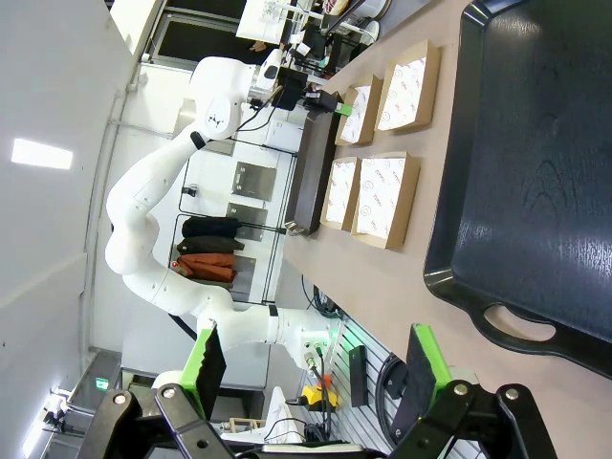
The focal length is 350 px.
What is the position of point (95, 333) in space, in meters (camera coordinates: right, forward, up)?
(-2.702, 3.727, -1.227)

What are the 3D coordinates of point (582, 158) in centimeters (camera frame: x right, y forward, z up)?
(23.8, 22.6, 6.8)

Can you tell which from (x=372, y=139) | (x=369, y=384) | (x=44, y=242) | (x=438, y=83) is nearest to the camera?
(x=438, y=83)

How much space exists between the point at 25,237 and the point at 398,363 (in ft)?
8.790

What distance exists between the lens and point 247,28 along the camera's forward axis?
2610mm

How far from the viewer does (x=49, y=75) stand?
1.789 m

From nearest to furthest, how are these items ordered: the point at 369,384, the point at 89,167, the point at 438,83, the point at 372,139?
the point at 438,83
the point at 372,139
the point at 369,384
the point at 89,167

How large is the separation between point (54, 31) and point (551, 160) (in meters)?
2.747

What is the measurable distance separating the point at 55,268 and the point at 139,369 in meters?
1.922

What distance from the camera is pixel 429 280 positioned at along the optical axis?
380mm

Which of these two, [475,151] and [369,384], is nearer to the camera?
[475,151]

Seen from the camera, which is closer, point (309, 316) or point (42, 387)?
point (309, 316)

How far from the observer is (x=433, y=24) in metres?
0.486

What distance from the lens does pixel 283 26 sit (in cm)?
268.1

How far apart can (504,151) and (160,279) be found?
774 mm

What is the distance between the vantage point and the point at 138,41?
3.252 m

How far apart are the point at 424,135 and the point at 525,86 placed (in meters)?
0.201

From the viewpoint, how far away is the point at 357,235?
1.951 ft

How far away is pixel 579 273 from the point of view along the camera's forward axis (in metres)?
0.220

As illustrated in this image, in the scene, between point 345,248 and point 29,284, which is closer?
point 345,248

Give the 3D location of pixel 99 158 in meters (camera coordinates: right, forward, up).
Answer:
(-2.308, 3.315, 0.879)

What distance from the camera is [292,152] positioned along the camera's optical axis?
4308mm

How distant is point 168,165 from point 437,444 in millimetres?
720
